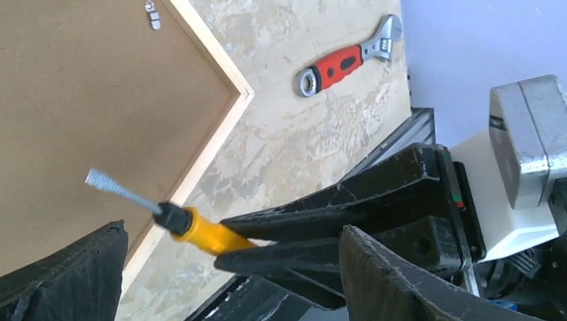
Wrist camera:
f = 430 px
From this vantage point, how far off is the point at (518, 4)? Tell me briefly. It's 63.4 cm away.
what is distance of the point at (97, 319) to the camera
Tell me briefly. Roughly 11.5 cm.
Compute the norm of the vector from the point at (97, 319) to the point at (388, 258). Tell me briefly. Looks like 8.1 cm.
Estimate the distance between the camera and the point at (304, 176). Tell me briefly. It's 53.7 cm away.
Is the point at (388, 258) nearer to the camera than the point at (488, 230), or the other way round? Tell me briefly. Pretty sure it's the point at (388, 258).
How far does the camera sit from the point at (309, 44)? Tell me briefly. It's 51.2 cm away.
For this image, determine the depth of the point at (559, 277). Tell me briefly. The camera is 22.3 cm from the point at (559, 277).
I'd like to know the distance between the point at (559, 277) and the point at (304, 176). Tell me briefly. Approximately 33.6 cm.
